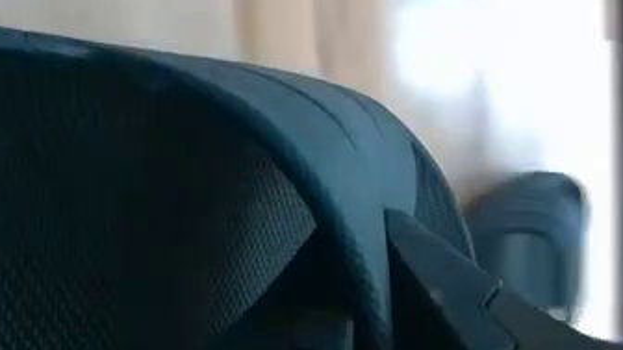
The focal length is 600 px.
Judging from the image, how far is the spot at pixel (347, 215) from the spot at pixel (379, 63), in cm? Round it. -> 22 cm
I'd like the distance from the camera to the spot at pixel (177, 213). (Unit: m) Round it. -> 0.16 m
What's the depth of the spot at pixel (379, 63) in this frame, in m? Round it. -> 0.29 m
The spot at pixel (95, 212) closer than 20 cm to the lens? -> yep
